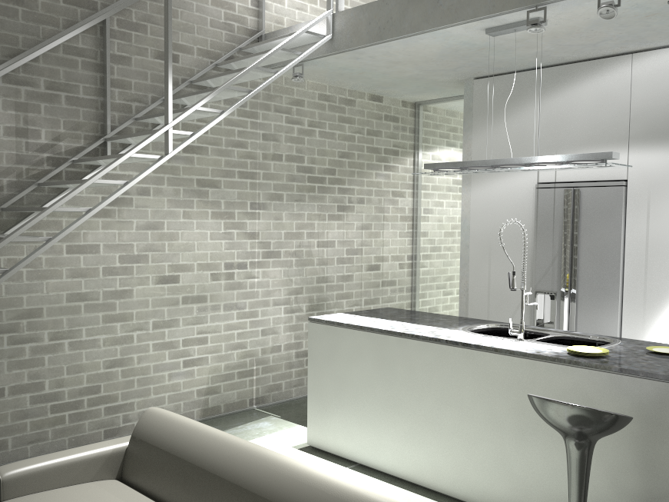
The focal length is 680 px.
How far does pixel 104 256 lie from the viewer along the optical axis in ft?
16.6

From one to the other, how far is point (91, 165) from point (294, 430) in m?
2.57

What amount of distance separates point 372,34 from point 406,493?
3.22 m

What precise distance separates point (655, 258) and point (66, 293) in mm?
4327

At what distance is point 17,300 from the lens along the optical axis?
4644 millimetres

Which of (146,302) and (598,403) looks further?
(146,302)

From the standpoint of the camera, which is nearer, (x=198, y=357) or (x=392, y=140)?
(x=198, y=357)

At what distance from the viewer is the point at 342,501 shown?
2448 mm

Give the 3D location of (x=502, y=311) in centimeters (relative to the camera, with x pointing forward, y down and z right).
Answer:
(602, 54, 149)

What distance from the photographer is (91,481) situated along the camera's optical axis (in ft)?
11.0

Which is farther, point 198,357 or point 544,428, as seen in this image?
point 198,357

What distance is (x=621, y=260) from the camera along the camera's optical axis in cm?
524

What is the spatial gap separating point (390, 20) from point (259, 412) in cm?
342

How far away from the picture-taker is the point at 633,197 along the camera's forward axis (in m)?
5.19

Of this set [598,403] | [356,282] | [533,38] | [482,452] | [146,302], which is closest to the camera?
[598,403]

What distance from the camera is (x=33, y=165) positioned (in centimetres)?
469

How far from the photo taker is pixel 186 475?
306 centimetres

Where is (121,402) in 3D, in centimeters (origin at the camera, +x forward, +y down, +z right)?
(521, 116, -163)

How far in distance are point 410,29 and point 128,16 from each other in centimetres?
211

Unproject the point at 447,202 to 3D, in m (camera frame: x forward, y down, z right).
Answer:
(7.22, -0.51, 1.20)

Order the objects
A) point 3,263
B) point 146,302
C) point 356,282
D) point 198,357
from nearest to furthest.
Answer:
point 3,263, point 146,302, point 198,357, point 356,282

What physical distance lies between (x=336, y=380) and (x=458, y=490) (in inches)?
45.8

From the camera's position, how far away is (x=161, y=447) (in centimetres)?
326
